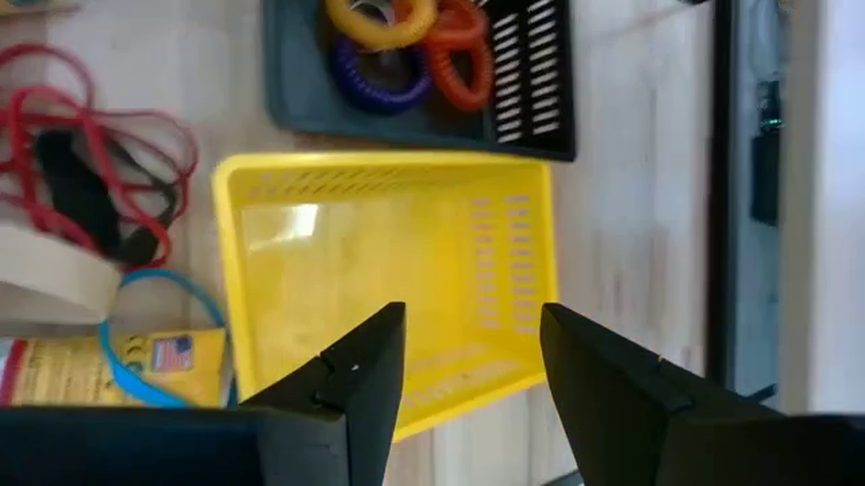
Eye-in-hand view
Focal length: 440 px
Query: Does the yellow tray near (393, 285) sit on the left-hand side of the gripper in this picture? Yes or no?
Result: Yes
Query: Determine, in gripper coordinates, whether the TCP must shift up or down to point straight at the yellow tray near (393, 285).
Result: Down
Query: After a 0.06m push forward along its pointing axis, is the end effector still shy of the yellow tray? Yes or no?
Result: Yes
